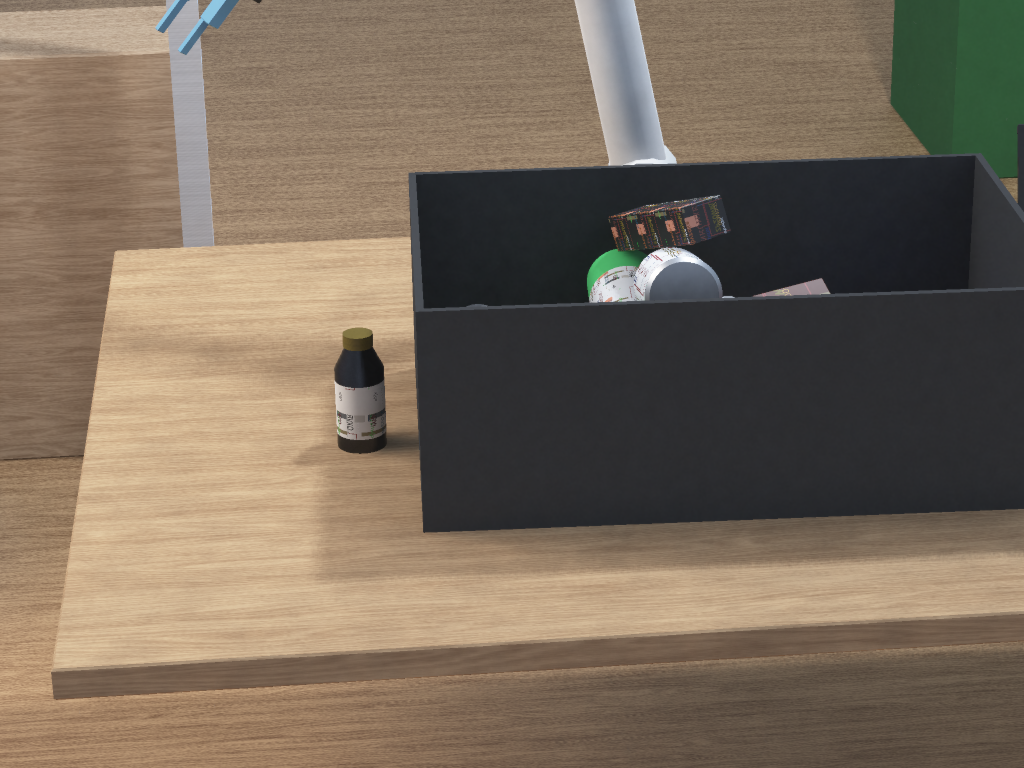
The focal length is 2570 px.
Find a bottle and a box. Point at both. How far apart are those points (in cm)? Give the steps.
Bottle: at (360, 394), depth ≈ 252.5 cm
Box: at (670, 224), depth ≈ 250.5 cm
Difference across the image ≈ 34.6 cm
Depth difference = 252.5 − 250.5 = 2.0 cm
Straight-line distance = √(difference across the image² + depth difference²) = √(34.6² + 2.0²) = 34.7 cm
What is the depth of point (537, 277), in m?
2.711
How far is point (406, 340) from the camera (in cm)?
282.6
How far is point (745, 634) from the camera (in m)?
2.204
